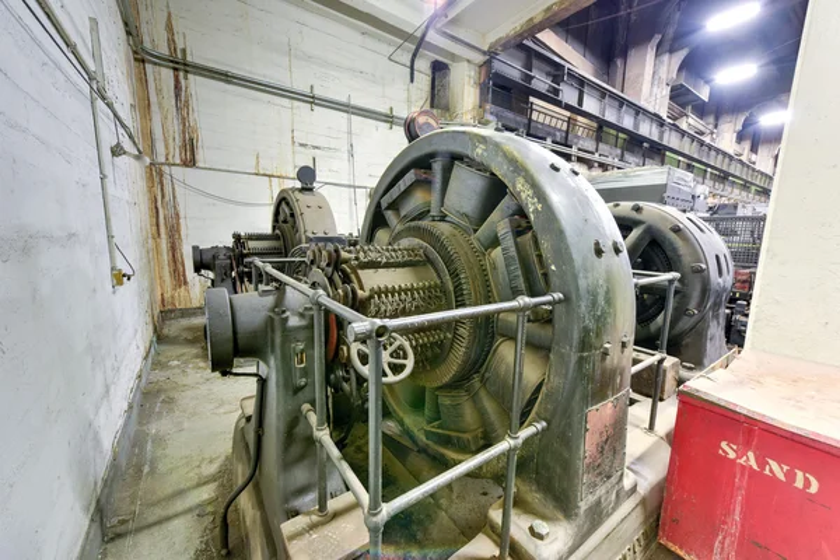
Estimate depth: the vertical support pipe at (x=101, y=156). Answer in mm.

~3219 mm

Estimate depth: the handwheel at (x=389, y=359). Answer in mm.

~1470 mm

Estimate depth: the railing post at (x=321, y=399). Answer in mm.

~1579 mm

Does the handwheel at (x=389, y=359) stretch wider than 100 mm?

yes

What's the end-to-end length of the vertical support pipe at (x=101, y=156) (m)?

~2.126 m

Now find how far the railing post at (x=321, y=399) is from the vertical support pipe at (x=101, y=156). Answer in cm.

~304.0 cm

